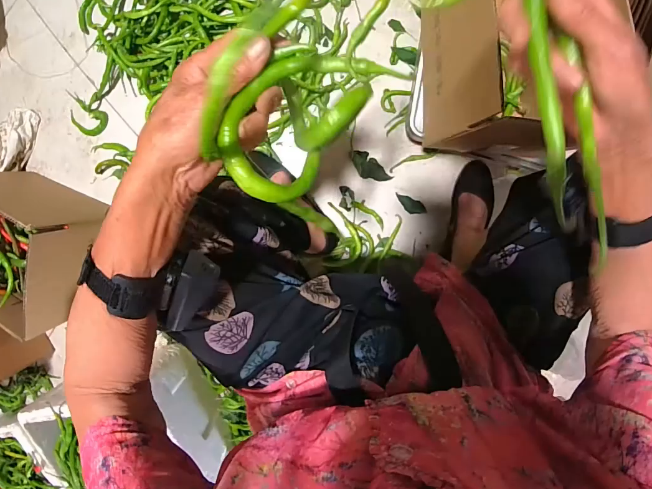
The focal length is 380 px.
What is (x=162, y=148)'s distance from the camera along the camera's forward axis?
0.734 feet

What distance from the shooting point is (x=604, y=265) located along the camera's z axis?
25.0cm

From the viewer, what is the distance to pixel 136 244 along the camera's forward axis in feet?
0.81

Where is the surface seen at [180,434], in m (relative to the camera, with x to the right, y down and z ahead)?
(-0.256, 0.353, 0.597)

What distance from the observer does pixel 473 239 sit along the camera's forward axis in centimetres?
64.3

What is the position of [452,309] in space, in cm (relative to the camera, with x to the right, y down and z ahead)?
(14.7, 7.9, 42.9)

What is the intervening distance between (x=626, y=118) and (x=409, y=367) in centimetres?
29.6

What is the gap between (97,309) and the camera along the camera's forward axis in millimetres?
252

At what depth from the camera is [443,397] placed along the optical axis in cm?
29.9

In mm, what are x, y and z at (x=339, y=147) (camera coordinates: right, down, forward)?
(26, -184, 713)

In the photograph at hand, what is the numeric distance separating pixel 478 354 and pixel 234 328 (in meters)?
0.26

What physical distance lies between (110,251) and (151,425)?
15.4cm

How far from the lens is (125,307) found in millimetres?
255

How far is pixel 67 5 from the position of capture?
68.4 cm

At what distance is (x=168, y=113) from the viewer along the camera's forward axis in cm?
22.2

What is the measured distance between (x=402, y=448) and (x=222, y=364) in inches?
10.00

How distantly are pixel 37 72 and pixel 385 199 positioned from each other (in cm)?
93.7
